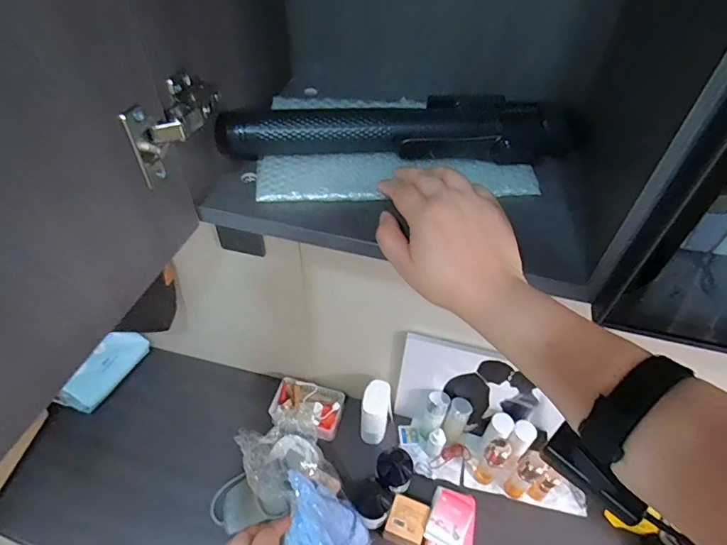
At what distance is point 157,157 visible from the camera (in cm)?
34.4

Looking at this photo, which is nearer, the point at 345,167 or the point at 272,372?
the point at 345,167

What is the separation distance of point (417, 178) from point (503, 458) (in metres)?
0.796

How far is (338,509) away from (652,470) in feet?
2.452

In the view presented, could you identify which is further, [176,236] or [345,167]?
[345,167]

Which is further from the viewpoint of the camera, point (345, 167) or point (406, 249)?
point (345, 167)

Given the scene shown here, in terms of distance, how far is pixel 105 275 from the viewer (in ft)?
1.042

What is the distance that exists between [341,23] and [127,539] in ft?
3.393

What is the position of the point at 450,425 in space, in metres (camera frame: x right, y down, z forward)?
(0.197, 0.346, 1.044)

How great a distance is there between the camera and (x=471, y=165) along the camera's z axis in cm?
44.0

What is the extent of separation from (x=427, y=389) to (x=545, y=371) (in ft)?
2.470

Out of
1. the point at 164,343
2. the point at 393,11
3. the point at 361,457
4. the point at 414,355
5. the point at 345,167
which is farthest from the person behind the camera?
the point at 164,343

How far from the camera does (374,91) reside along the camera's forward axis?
553 mm

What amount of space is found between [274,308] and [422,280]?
699mm

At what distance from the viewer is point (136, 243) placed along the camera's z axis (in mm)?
343

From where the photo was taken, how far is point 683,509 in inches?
9.83

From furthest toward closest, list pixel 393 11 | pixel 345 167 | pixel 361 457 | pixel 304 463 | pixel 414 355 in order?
pixel 361 457 > pixel 414 355 > pixel 304 463 > pixel 393 11 > pixel 345 167

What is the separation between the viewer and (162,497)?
3.165 ft

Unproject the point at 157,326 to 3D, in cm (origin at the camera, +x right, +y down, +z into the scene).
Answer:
(-43.7, 11.5, 98.1)

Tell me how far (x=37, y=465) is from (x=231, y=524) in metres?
0.456

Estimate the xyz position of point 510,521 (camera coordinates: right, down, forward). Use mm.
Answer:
(318, 539, 1001)

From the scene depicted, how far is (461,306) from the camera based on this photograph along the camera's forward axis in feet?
1.113

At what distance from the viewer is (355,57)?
53.6cm
